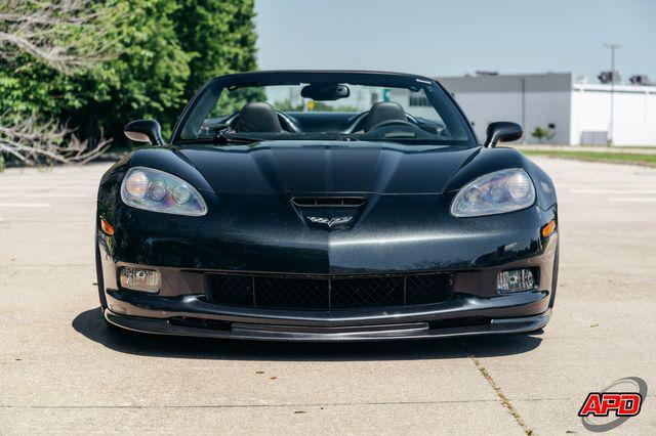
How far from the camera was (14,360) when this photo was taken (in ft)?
14.1

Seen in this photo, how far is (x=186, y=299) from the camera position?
418 centimetres

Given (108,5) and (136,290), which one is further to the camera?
(108,5)

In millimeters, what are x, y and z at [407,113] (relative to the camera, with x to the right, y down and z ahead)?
(476, -629, 5922)

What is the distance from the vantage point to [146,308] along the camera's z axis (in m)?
4.26

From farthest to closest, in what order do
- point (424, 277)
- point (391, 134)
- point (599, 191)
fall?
point (599, 191)
point (391, 134)
point (424, 277)

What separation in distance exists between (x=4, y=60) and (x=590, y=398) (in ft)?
71.1

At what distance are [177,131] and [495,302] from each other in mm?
2150

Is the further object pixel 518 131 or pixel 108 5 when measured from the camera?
pixel 108 5

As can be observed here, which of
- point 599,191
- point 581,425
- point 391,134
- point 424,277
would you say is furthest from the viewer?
point 599,191

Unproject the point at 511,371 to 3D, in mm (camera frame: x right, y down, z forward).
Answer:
(770, 641, 4141)

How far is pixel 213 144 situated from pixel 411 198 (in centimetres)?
125

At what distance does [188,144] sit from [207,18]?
1381 inches

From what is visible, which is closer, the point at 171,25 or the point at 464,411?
the point at 464,411

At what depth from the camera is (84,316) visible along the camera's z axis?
530 centimetres

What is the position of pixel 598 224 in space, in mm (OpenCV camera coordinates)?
(2963, 73, 10852)

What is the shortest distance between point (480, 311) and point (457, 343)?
479 millimetres

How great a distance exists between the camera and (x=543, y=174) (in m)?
4.77

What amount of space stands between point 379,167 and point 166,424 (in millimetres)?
1697

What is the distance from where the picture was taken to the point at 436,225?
418 centimetres

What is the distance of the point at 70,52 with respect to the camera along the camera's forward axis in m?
22.2

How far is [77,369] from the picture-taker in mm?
4121

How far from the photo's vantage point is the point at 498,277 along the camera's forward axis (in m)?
4.27
